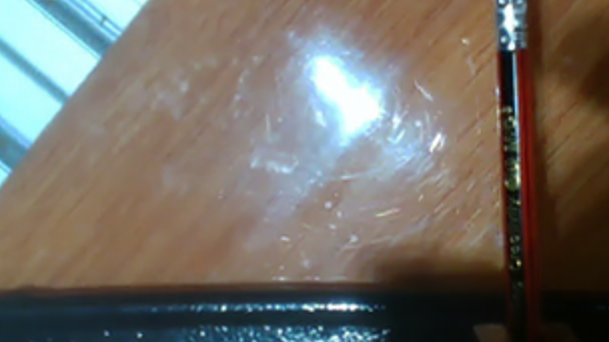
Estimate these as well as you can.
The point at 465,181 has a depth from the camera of 10.3 in.
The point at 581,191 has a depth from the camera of 10.1 in.
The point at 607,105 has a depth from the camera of 10.0 in.
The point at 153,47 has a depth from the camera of 10.8 in.
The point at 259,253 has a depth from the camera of 10.8 in.
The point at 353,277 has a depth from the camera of 10.7 in.
